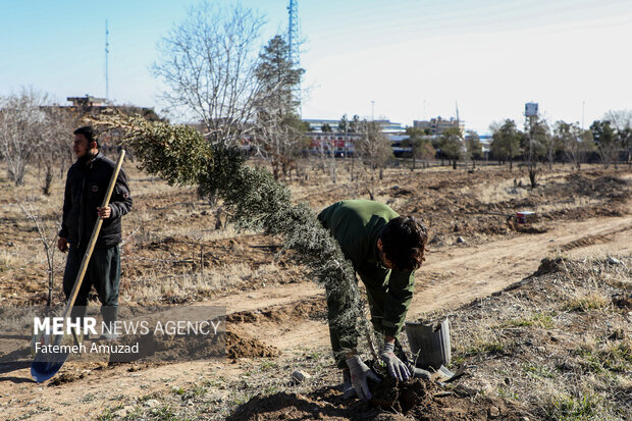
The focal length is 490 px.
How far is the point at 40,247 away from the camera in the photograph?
9.56 meters

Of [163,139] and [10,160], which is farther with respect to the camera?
[10,160]

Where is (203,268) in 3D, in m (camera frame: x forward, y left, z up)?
(7.80, 1.79, -0.92)

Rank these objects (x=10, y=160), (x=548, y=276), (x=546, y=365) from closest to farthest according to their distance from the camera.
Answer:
(x=546, y=365)
(x=548, y=276)
(x=10, y=160)

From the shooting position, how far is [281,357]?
4367mm

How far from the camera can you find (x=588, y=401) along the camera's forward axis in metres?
2.80

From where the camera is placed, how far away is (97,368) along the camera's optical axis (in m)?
4.05

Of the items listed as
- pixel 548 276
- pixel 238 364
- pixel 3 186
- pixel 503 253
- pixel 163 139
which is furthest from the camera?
pixel 3 186

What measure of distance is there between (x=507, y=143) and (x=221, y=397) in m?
39.4

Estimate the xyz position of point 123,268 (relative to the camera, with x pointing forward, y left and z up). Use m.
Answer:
(7.44, 2.91, -0.88)

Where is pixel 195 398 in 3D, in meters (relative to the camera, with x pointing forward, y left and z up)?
(3.33, 0.82, -1.27)

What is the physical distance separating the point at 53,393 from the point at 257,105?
9892mm

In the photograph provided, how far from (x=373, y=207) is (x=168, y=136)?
3.96 ft

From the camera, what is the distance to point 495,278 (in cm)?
762

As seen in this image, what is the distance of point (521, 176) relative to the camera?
2641cm

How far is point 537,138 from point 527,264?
3104cm

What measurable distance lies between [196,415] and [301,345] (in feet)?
6.14

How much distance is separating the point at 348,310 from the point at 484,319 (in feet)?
7.92

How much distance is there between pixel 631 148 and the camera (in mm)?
40188

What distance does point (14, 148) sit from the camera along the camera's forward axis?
69.7 ft

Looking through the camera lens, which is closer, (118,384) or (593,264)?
(118,384)

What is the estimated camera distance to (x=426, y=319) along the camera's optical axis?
5.29 m
